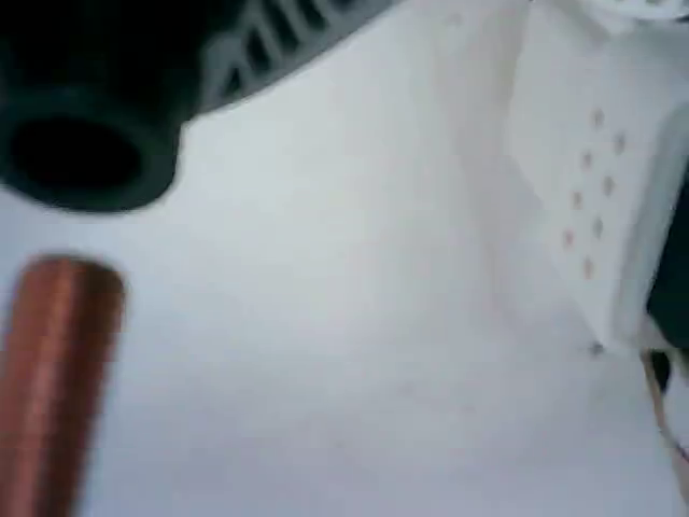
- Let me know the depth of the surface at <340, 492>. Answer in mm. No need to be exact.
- Roughly 211 millimeters from the viewpoint.
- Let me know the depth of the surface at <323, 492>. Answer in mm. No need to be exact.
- Roughly 210 millimeters from the viewpoint.
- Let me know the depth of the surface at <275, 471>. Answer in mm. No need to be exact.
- Roughly 211 millimeters from the viewpoint.
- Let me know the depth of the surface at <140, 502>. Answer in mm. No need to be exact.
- Roughly 215 millimeters from the viewpoint.
